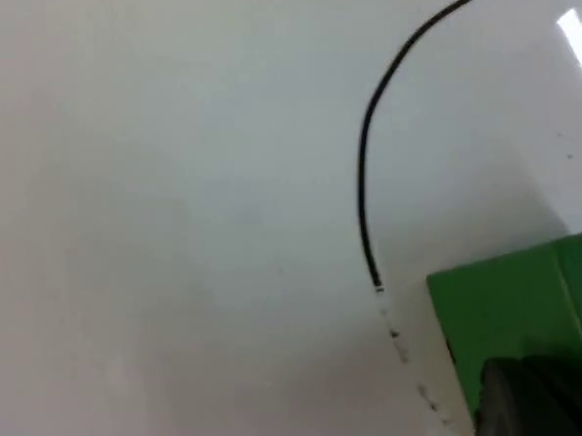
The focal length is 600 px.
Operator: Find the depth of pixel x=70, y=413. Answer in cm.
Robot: Pixel x=70, y=413 sits about 13.5cm away.
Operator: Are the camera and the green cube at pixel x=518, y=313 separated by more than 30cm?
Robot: Nope.
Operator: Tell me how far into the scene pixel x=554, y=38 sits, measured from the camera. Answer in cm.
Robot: That's 19.5cm.
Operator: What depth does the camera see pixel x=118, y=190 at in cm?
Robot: The camera is 15.0cm from pixel x=118, y=190.
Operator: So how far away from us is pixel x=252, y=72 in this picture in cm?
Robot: Roughly 16.7cm.
